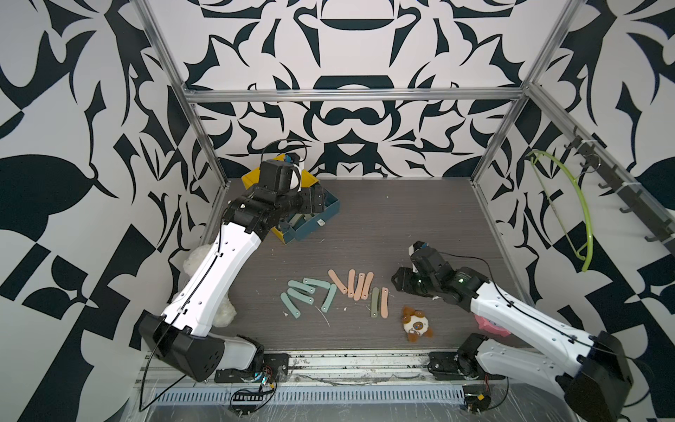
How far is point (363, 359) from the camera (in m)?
0.773
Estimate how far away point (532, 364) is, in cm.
53.1
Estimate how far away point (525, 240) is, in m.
0.955
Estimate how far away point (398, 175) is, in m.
1.272
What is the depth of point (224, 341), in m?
0.488
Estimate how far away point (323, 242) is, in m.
1.028
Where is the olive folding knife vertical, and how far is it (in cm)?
(374, 311), 85.3 cm
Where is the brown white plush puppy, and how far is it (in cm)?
(415, 324), 79.9 cm
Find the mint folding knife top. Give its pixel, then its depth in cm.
(325, 285), 90.8 cm
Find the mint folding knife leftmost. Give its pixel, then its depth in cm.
(296, 313), 84.7 cm
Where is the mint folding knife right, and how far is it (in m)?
(329, 298), 0.880 m
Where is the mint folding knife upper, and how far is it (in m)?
(292, 283), 0.907 m
